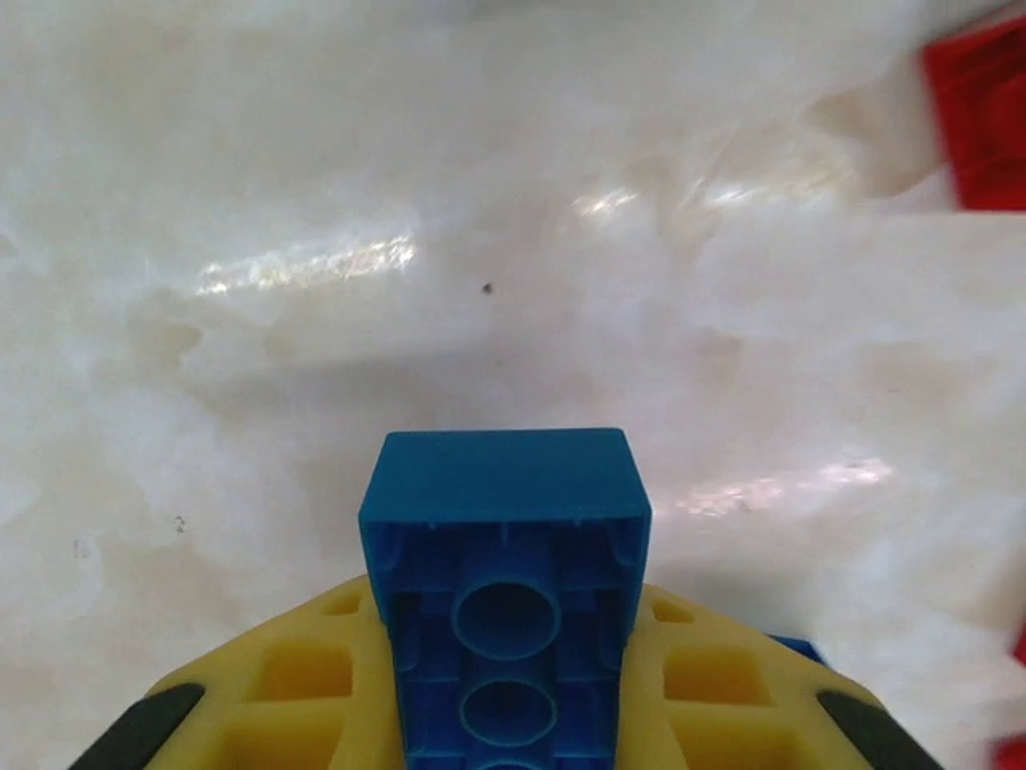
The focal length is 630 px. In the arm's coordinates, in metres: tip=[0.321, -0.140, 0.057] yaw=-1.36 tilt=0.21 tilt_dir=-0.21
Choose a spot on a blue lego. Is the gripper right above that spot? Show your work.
Blue lego: at (507, 562)
Going straight down, the gripper lands at: (507, 620)
Error right in the image ~ -0.002 m
Error up in the image ~ 0.021 m
Image right, in the arm's axes = (cos(yaw), sin(yaw)) = (cos(-1.36), sin(-1.36)) = (0.209, -0.978)
Image up, in the arm's axes = (-sin(yaw), cos(yaw)) = (0.978, 0.209)
Move = error right * image right + error up * image up = -0.002 * (0.209, -0.978) + 0.021 * (0.978, 0.209) = (0.020, 0.006) m
Target = tip + move = (0.321, -0.140) + (0.020, 0.006) = (0.341, -0.134) m
Length of the move = sqrt(0.020**2 + 0.006**2) = 0.021 m
Lined up (within 0.02 m)? 0.021 >= 0.02, so no
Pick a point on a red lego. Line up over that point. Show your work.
Red lego: at (983, 105)
Going straight down, the gripper lands at: (507, 620)
Error right in the image ~ 0.083 m
Error up in the image ~ 0.077 m
Image right, in the arm's axes = (cos(yaw), sin(yaw)) = (cos(-1.36), sin(-1.36)) = (0.209, -0.978)
Image up, in the arm's axes = (-sin(yaw), cos(yaw)) = (0.978, 0.209)
Move = error right * image right + error up * image up = 0.083 * (0.209, -0.978) + 0.077 * (0.978, 0.209) = (0.093, -0.065) m
Target = tip + move = (0.321, -0.140) + (0.093, -0.065) = (0.414, -0.205) m
Length of the move = sqrt(0.093**2 + (-0.065)**2) = 0.113 m
Lined up to begin with (within 0.02 m)? 0.113 >= 0.02, so no
